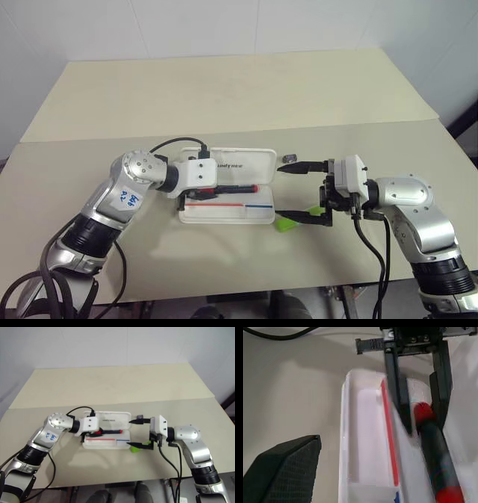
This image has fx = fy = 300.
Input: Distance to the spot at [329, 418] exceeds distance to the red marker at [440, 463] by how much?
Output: 5.7 cm
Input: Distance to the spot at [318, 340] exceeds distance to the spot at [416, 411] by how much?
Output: 12.6 cm
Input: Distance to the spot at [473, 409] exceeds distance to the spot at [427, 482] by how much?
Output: 3.8 cm
